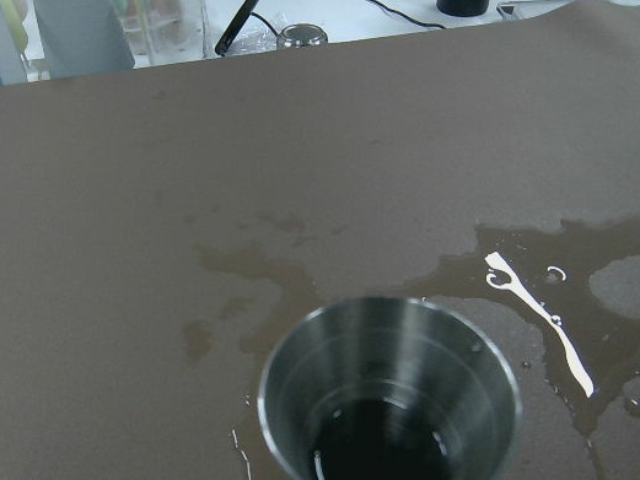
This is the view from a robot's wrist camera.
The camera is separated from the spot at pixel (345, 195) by 33.5 centimetres.
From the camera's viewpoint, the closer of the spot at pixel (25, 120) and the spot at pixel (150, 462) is the spot at pixel (150, 462).
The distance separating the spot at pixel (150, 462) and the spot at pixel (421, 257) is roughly 16.2 centimetres.
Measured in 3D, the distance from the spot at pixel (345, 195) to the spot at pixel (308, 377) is 21.9 centimetres.
